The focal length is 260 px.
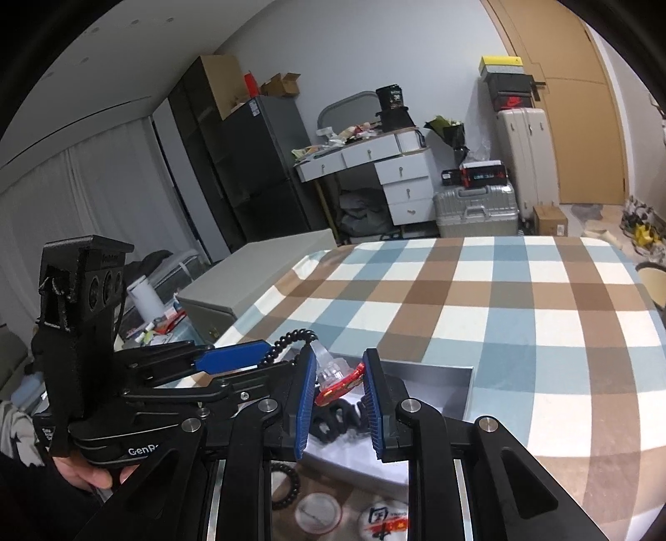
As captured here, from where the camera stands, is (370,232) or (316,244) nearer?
(316,244)

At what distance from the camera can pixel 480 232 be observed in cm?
121.3

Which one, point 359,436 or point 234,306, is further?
point 234,306

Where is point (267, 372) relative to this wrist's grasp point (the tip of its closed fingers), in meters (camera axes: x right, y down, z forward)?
(-0.044, 0.013, 0.012)

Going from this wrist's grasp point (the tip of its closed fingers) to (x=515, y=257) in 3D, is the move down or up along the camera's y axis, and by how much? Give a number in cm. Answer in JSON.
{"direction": "up", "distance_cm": 8.9}

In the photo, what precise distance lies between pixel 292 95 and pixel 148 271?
6.539 feet

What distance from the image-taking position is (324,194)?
6.608 ft

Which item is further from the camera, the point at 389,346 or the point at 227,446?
the point at 389,346

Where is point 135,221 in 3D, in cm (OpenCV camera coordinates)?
(-255.3, -84.8, 236.4)

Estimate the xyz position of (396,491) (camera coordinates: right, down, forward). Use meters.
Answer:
(0.036, 0.131, 0.125)

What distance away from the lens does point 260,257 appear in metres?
0.677

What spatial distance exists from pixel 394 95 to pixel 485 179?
778 mm

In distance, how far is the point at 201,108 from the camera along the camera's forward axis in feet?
5.973

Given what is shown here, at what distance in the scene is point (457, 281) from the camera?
36.6 centimetres

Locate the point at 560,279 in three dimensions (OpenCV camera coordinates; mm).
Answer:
(321, -15, 270)

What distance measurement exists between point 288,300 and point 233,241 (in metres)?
2.545

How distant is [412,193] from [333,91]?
117.9cm

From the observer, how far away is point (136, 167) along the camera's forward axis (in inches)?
87.45

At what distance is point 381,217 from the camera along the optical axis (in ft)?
6.168

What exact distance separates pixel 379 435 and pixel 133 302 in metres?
1.350

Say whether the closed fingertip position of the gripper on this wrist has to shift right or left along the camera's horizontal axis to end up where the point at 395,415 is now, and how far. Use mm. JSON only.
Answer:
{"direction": "right", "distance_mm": 17}

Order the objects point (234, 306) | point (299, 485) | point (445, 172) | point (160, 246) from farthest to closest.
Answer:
1. point (160, 246)
2. point (445, 172)
3. point (234, 306)
4. point (299, 485)

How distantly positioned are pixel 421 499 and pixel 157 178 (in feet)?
12.147

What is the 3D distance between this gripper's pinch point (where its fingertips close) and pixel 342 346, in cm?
20.8

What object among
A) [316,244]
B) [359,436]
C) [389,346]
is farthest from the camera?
[316,244]

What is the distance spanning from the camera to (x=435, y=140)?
1569 millimetres

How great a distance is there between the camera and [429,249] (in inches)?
19.26
